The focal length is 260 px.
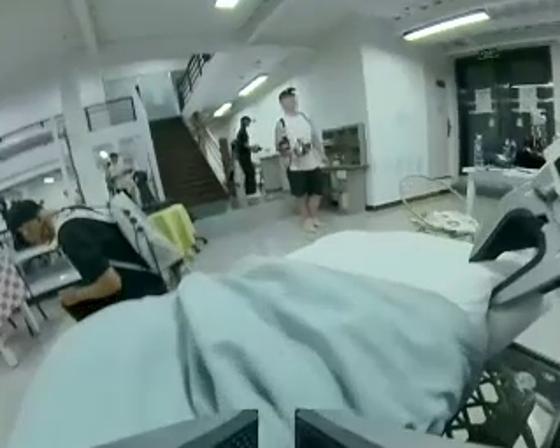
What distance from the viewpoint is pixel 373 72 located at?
11.926 ft

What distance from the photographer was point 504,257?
25.1 centimetres

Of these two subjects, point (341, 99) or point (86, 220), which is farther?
point (341, 99)

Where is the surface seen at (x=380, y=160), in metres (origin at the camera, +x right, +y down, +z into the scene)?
(1.506, -0.997, 3.947)

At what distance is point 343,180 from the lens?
3990mm

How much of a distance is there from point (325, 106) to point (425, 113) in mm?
1772

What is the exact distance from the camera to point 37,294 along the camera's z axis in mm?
2384

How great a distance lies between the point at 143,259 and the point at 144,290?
0.170 m

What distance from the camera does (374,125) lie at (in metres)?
3.789

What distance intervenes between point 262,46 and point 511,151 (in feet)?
11.631

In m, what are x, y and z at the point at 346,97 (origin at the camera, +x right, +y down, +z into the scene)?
(0.998, -1.956, 3.935)

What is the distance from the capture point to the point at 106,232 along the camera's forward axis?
3.603ft

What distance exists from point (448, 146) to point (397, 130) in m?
1.657

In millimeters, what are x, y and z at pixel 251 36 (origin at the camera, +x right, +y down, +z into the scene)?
(-377, -2632, 3427)

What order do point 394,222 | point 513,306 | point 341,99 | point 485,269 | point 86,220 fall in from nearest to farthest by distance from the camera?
point 513,306 < point 485,269 < point 86,220 < point 394,222 < point 341,99

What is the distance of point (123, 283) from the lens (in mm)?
1150

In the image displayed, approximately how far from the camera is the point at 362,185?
4.020 metres

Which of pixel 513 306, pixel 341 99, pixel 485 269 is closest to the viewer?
pixel 513 306

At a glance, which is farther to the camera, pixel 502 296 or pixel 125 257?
pixel 125 257

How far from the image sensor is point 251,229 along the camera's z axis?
3923 mm

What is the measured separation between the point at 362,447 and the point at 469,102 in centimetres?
641.3

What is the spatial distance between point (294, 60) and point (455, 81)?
126.43 inches
